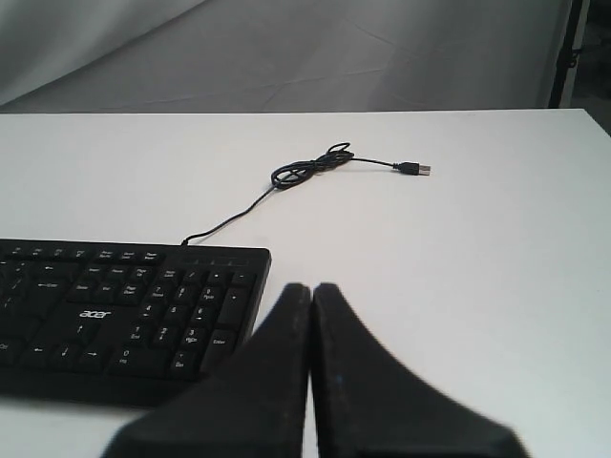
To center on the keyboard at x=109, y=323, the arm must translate left.
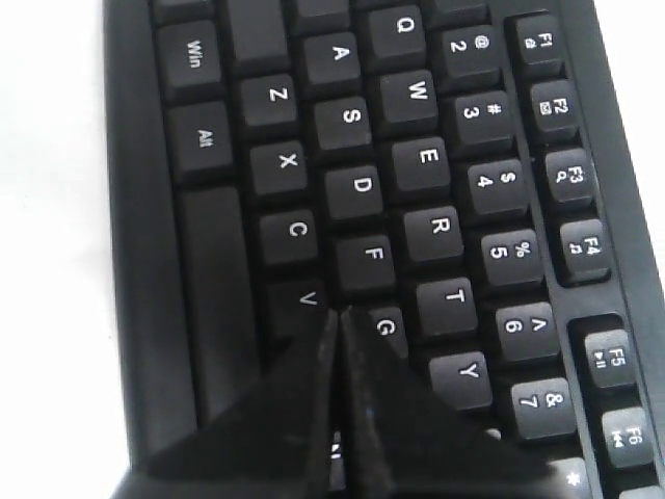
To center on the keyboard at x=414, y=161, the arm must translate right.
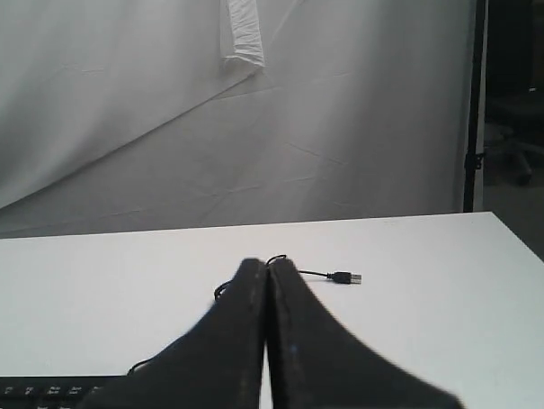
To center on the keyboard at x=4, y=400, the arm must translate left.
